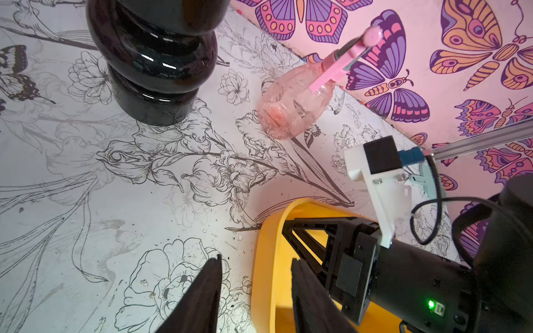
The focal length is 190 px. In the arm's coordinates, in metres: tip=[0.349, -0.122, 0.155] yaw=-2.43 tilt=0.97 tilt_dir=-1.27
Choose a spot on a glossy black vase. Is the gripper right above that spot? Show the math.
Glossy black vase: pixel (155, 66)
Going straight down, the gripper lands at: (194, 257)
Offset right in the picture ≈ -0.068 m
Offset up in the picture ≈ 0.137 m
Picture right, in the arm's axes = (cos(yaw), sin(yaw)) = (cos(-2.43), sin(-2.43)) = (-0.757, -0.653)
Picture up, in the arm's axes = (-sin(yaw), cos(yaw)) = (0.653, -0.757)
Move = offset right × picture right + offset up × picture up = -0.068 × (-0.757, -0.653) + 0.137 × (0.653, -0.757) = (0.141, -0.059) m
Target = tip + move = (0.349, -0.122) + (0.141, -0.059) = (0.490, -0.181) m
Distance to move = √(0.141² + (-0.059)²) = 0.153 m
Lined up (within 0.02 m)? 0.153 ≥ 0.02, so no
